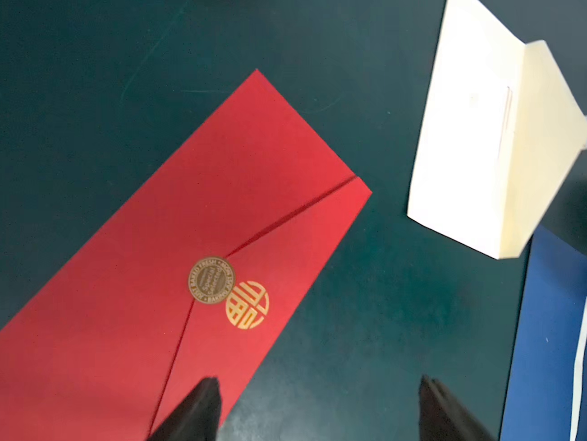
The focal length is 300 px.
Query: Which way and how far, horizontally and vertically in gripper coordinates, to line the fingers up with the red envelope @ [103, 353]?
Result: Left by 107 mm; down by 31 mm
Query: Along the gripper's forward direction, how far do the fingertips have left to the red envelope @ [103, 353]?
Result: 43 mm
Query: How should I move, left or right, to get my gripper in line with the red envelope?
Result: Left
